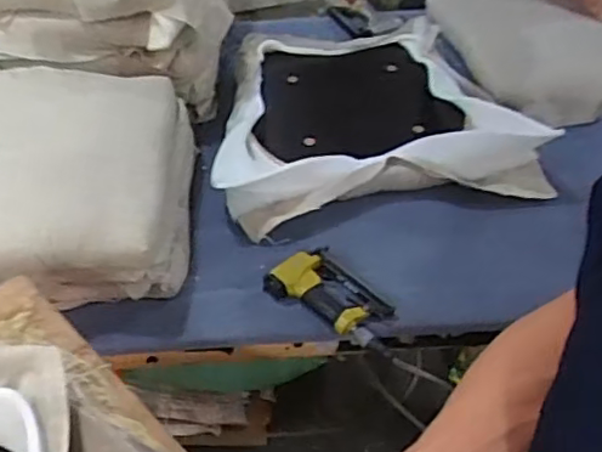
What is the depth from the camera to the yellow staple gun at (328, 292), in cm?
120.8
